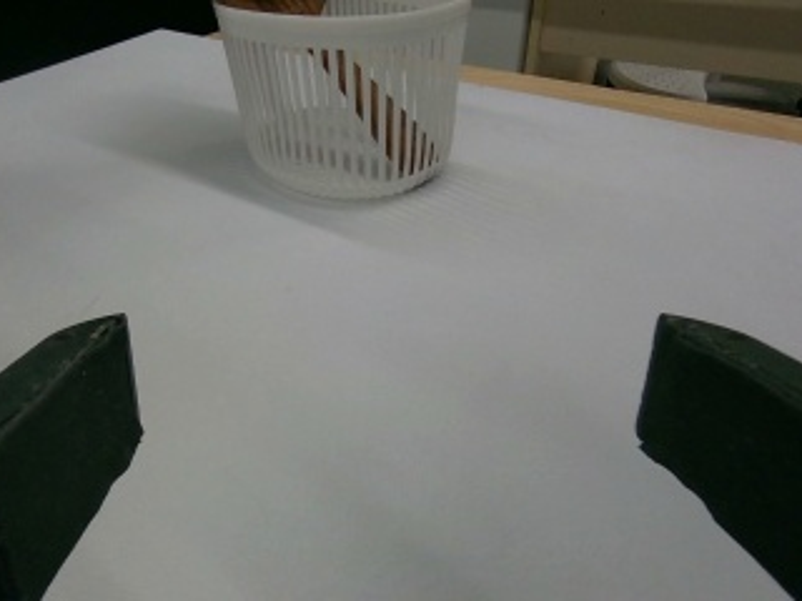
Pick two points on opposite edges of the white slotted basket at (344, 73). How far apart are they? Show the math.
True size ≈ 11.6 cm
Edge pixels: (239, 98), (454, 98)
Size in the image = 454 - 239 = 215 px
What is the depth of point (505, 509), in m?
0.16
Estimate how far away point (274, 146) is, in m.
0.30
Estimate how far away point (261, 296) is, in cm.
24.6
